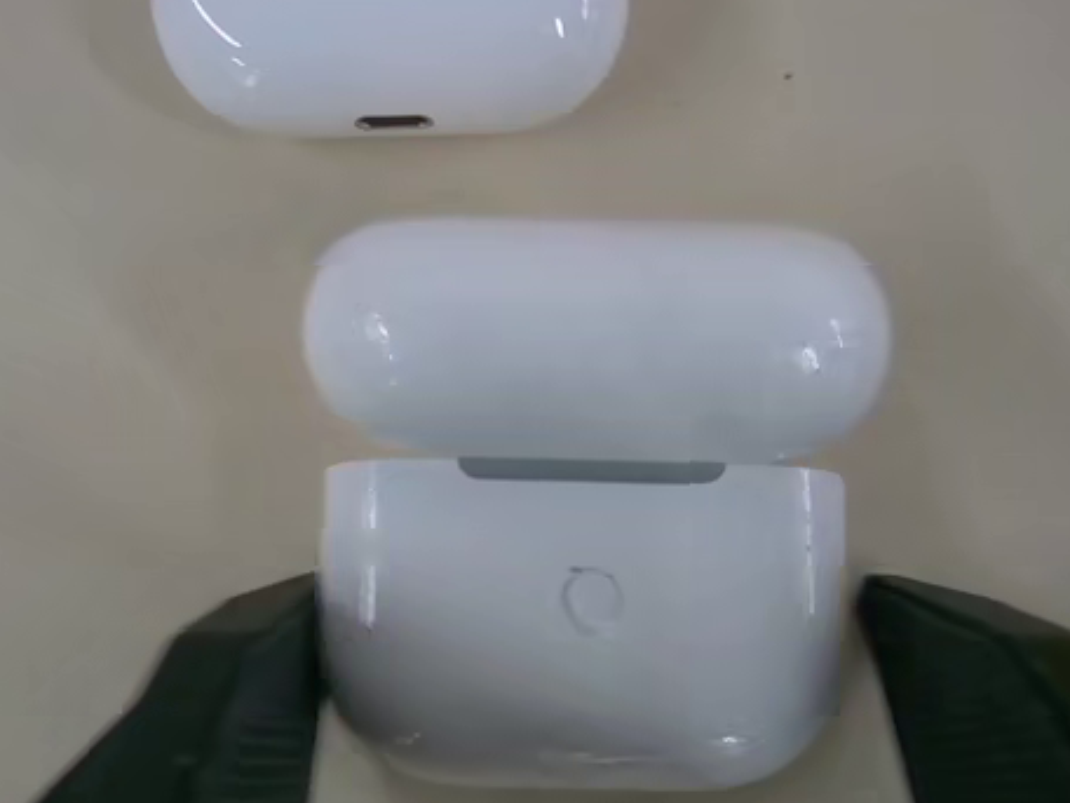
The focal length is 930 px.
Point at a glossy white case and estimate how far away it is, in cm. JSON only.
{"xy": [287, 48], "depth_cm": 9.3}
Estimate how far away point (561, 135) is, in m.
0.103
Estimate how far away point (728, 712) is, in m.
0.086
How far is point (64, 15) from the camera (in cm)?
10.6
